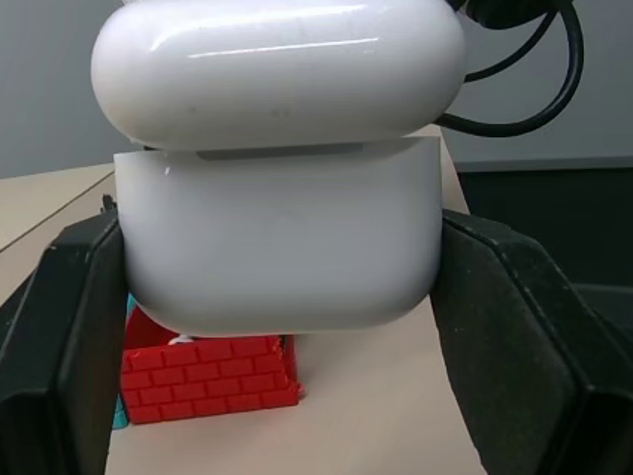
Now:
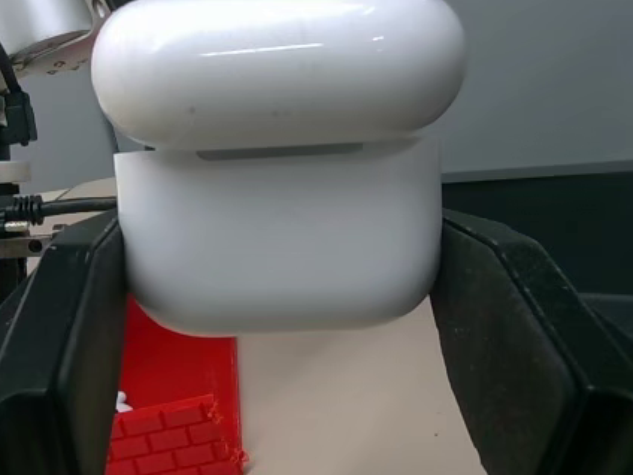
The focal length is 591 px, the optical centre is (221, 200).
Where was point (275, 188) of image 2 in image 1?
moved
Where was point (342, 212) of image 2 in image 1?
moved
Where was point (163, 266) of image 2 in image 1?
moved
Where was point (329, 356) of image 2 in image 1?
hidden
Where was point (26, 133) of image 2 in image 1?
hidden
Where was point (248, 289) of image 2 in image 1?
moved
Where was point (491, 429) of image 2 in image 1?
on the gripper
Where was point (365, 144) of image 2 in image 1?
on the gripper
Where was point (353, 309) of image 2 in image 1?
on the gripper
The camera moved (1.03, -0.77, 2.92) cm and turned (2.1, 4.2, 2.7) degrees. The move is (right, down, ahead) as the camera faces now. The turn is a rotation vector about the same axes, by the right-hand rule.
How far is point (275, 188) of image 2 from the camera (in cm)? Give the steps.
Same point in image 1: it moved, so can't triangulate
Estimated depth ~ 8.5 cm
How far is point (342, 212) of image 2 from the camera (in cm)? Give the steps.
Same point in image 1: it moved, so can't triangulate
Estimated depth ~ 8.5 cm
